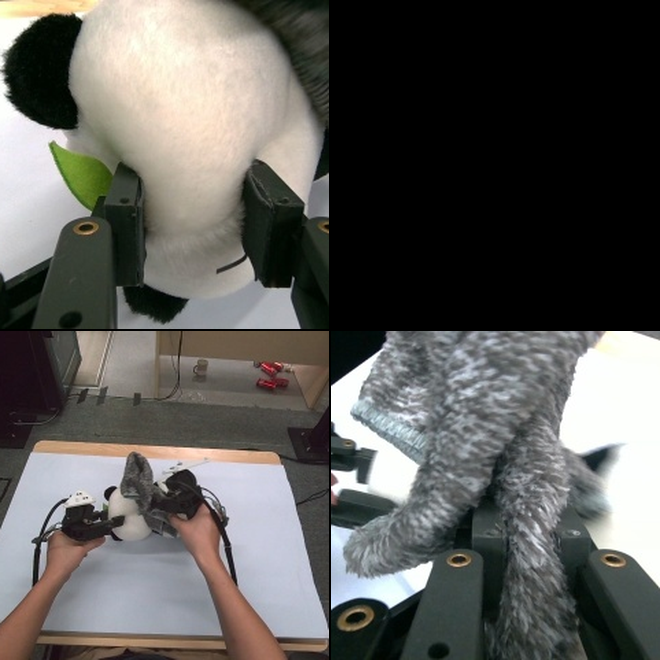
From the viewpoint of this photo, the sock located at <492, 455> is 8.4 centimetres away.
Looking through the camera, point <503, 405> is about 8.0 centimetres away.
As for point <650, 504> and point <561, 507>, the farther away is point <650, 504>.
